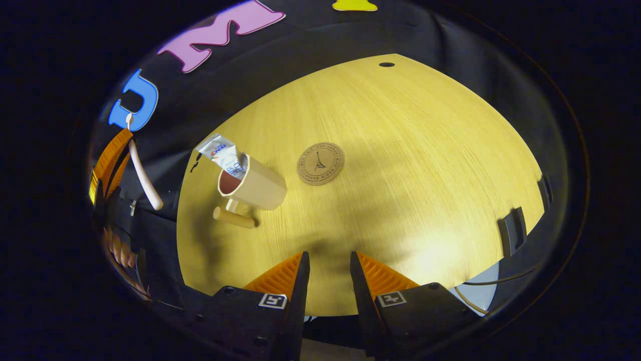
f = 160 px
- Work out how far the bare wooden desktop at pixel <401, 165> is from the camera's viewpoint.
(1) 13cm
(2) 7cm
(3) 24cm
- 3
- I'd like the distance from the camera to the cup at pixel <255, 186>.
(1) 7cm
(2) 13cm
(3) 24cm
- 3
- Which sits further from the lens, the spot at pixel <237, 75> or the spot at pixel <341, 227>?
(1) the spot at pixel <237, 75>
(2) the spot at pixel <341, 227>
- 1
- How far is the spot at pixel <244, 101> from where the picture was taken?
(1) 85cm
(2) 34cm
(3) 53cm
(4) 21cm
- 3
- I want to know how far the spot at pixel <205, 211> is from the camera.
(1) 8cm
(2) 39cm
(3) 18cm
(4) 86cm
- 2
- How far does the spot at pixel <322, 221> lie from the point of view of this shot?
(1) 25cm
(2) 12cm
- 1
